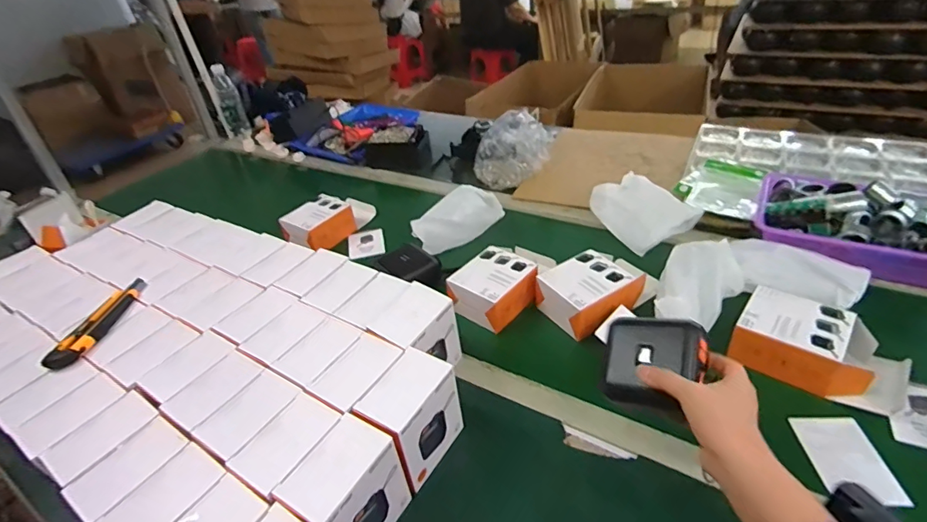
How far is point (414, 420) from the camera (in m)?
0.499
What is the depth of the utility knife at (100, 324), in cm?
63.9
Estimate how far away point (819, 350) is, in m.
0.551
